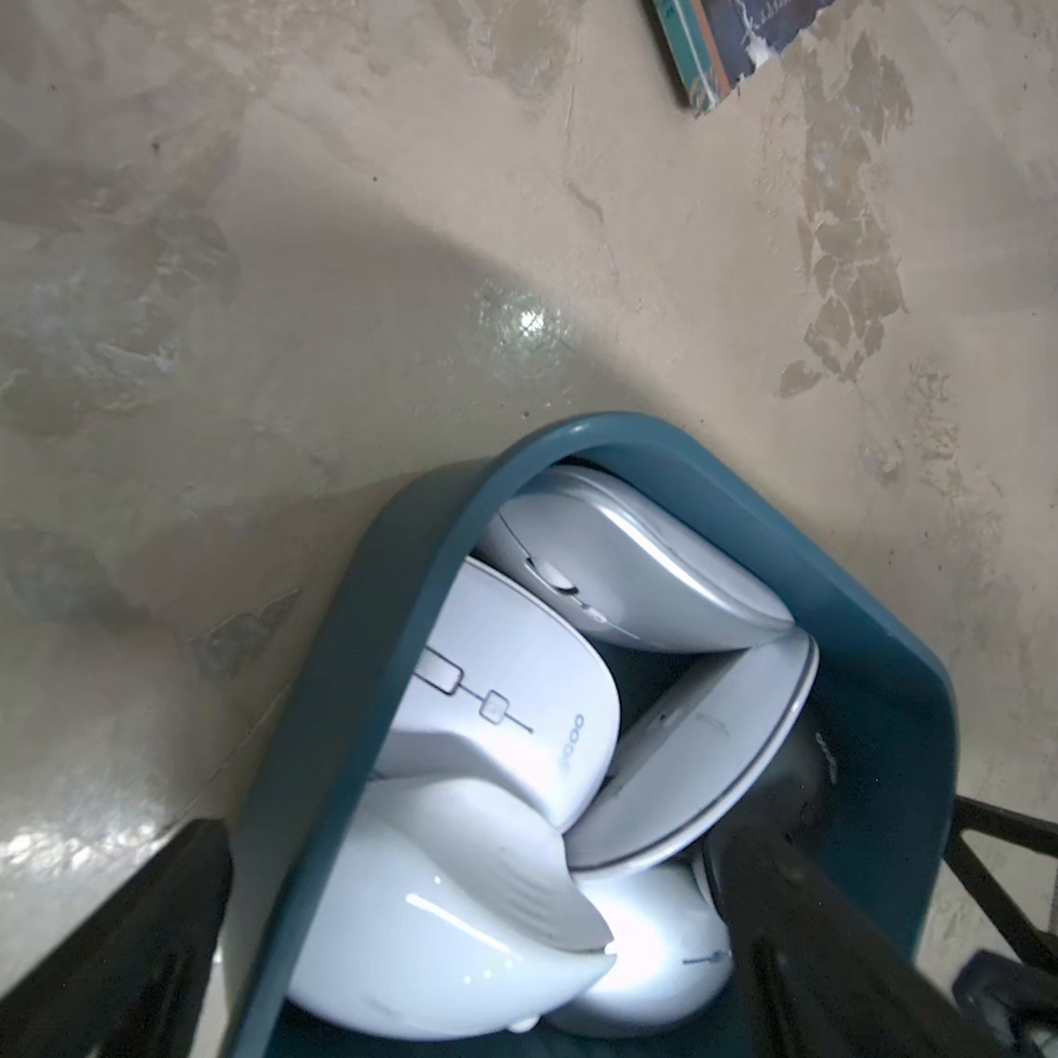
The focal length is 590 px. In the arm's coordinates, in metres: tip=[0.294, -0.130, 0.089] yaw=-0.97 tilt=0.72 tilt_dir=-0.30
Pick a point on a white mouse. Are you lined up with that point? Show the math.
White mouse: at (443, 916)
Spot straight below the gripper: (328, 708)
Gap right in the image: about 0.005 m
Gap up in the image: about -0.025 m
Image right, in the arm's axes = (cos(yaw), sin(yaw)) = (cos(-0.97), sin(-0.97)) = (0.565, -0.825)
Image up, in the arm's axes = (-sin(yaw), cos(yaw)) = (0.825, 0.565)
Move = gap right * image right + gap up * image up = 0.005 * (0.565, -0.825) + (-0.025) * (0.825, 0.565) = (-0.018, -0.018) m
Target = tip + move = (0.294, -0.130) + (-0.018, -0.018) = (0.276, -0.148) m
Length of the move = sqrt((-0.018)^2 + (-0.018)^2) = 0.025 m
Lined up (within 0.02 m)? 0.025 >= 0.02, so no
